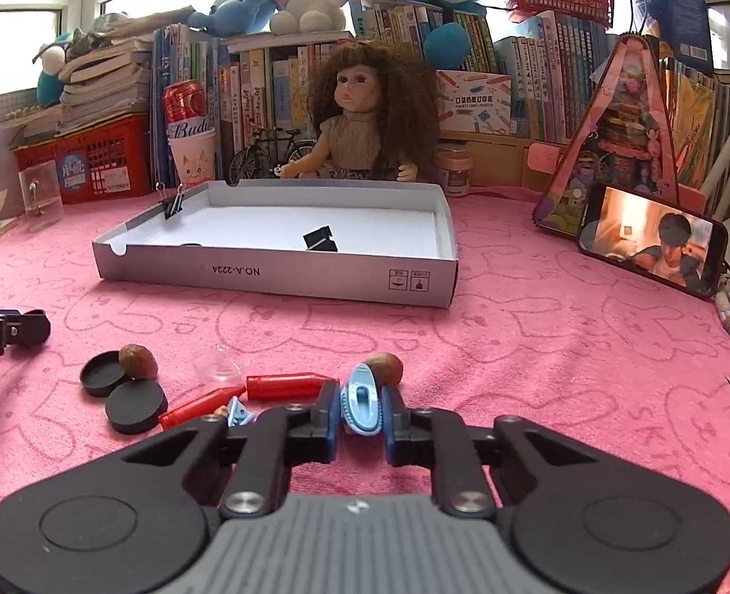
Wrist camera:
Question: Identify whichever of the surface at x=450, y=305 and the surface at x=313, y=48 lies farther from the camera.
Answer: The surface at x=313, y=48.

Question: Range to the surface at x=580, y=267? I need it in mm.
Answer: 330 millimetres.

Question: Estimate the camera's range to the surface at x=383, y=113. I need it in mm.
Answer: 465 millimetres.

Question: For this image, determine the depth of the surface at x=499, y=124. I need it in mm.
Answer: 533 millimetres.

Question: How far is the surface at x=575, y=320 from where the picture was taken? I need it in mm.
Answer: 248 millimetres.

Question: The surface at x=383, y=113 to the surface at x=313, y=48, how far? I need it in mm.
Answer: 204 millimetres.

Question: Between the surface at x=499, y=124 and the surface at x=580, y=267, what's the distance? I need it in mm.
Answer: 313 millimetres.

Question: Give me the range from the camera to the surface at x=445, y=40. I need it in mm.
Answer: 487 millimetres.

